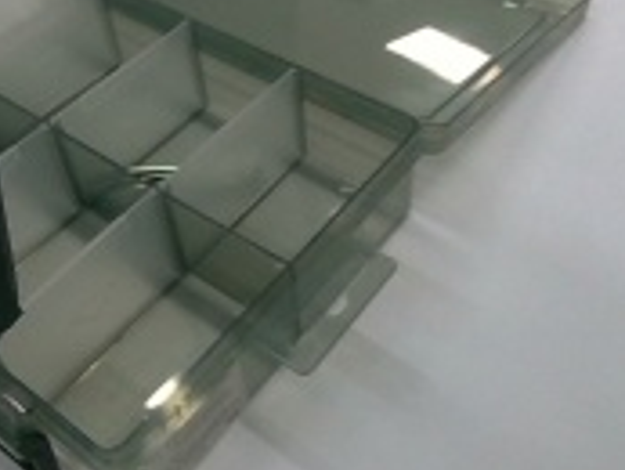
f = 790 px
Q1. Please report the distance between the lens and the box at (121, 182).
A. 24.1 cm
B. 15.0 cm
C. 38.9 cm
D. 62.7 cm
A1. A. 24.1 cm

Q2. How far from the camera would you say point (131, 9) is?
A. 7.1 cm
B. 18.5 cm
C. 29.7 cm
D. 11.5 cm
A2. C. 29.7 cm

Q3. From where this photo was taken, how far away is point (572, 189)?
A. 47.0 cm
B. 27.1 cm
A3. B. 27.1 cm

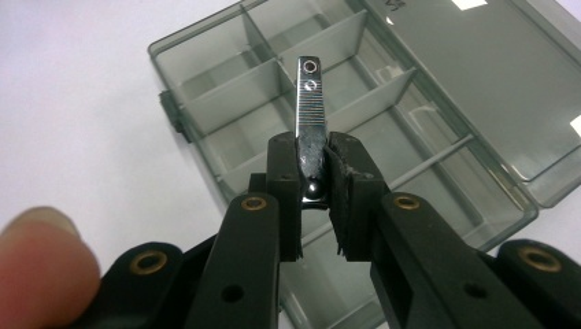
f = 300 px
Q4. Please report the distance between the lens and the flat silver nail clipper at (308, 96).
A. 11.9 cm
B. 45.1 cm
C. 6.1 cm
D. 23.2 cm
A4. A. 11.9 cm

Q5. How far from the camera would you say point (266, 247) is?
A. 9.0 cm
B. 6.1 cm
A5. B. 6.1 cm

Q6. From where this photo was taken, how far away is point (291, 184)?
A. 12.3 cm
B. 8.0 cm
A6. B. 8.0 cm

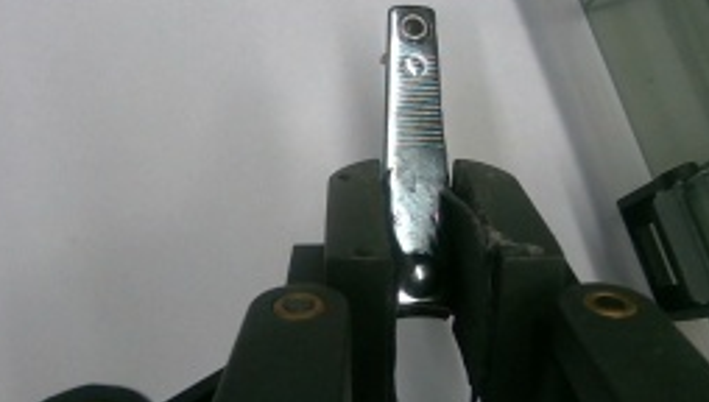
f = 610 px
Q7. Please report the distance between the lens and the white table at (101, 101).
A. 20.7 cm
B. 14.1 cm
A7. B. 14.1 cm

Q8. How far from the camera would you say point (263, 389) is?
A. 1.9 cm
B. 4.1 cm
C. 2.8 cm
D. 6.1 cm
A8. D. 6.1 cm

Q9. From where this photo was taken, how far away is point (76, 87)?
A. 7.1 cm
B. 14.2 cm
A9. B. 14.2 cm

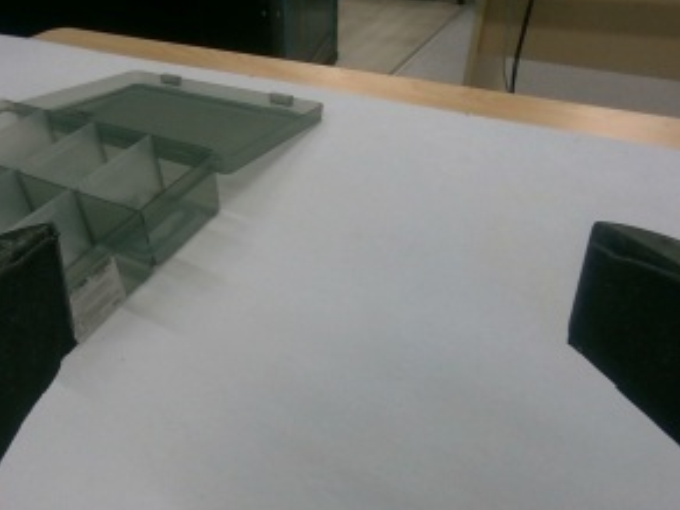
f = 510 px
Q10. Please report the distance between the lens and the dividers at (24, 180).
A. 26.9 cm
B. 48.4 cm
C. 15.0 cm
A10. A. 26.9 cm

Q11. How far from the camera would you say point (501, 401) is?
A. 21.3 cm
B. 12.1 cm
A11. A. 21.3 cm

Q12. From where this photo was taken, how far away is point (287, 401)?
A. 44.9 cm
B. 20.9 cm
A12. B. 20.9 cm

